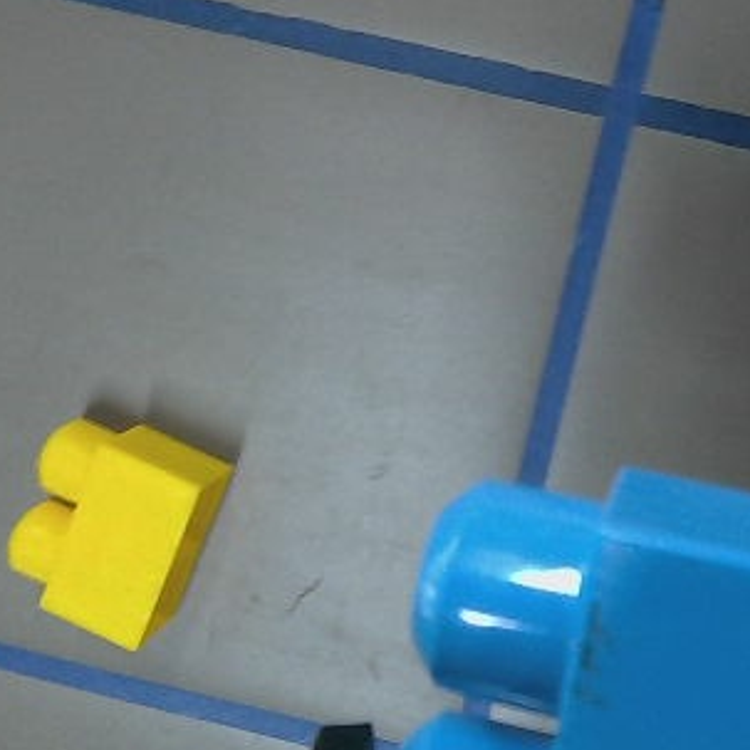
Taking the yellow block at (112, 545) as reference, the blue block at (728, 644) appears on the right side in the photo.
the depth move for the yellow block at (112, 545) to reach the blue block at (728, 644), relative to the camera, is closer
